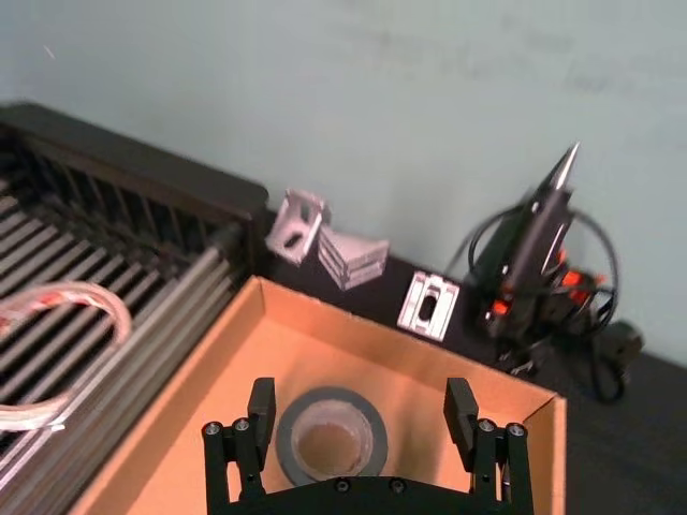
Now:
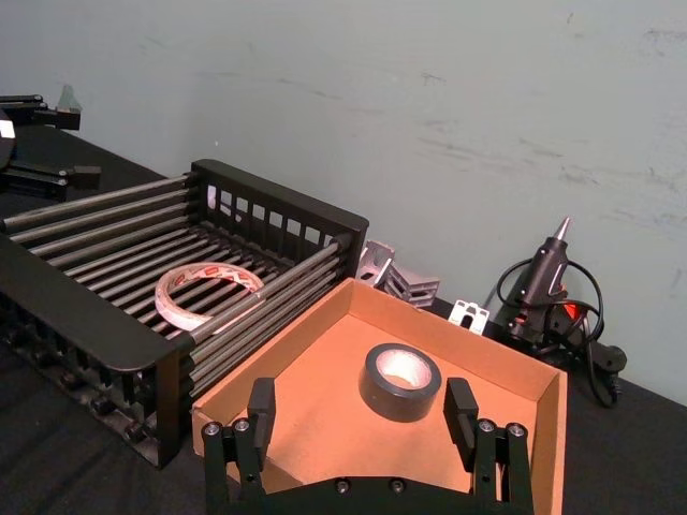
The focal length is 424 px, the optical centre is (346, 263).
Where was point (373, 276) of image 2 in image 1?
[301, 239]
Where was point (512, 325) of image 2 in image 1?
[489, 317]
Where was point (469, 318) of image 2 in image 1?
[432, 299]
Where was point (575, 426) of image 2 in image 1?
[573, 449]
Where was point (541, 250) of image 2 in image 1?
[532, 203]
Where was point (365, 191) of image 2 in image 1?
[272, 116]
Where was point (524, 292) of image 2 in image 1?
[507, 269]
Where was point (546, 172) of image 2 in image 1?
[543, 76]
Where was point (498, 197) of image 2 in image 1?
[466, 120]
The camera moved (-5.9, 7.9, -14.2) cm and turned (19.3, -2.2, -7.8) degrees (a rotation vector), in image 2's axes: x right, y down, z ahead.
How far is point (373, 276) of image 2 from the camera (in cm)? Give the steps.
Same point in image 1: (301, 239)
Lens distortion: small
With the camera's turn undone = (301, 239) rotated by (-19.3, 2.2, 7.8) degrees = (310, 379)
Parallax in y = 379 - 276 = 103 px
Pixels from centre = 379 - 263 = 116 px
Depth = (focal length × move down - pixels from centre × move ahead) / parallax = (424 × 7.9 - 116 × (-14.2)) / 103 = (3349.6 - (-1647.2)) / 103 = 4996.8 / 103 = 48.5 cm
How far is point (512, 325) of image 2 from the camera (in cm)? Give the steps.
Same point in image 1: (489, 317)
Lens distortion: small
With the camera's turn undone = (489, 317) rotated by (-19.3, 2.2, 7.8) degrees = (505, 501)
Parallax in y = 501 - 325 = 176 px
Pixels from centre = 501 - 263 = 238 px
Depth = (focal length × move down - pixels from centre × move ahead) / parallax = (424 × 7.9 - 238 × (-14.2)) / 176 = (3349.6 - (-3379.6)) / 176 = 6729.2 / 176 = 38.2 cm
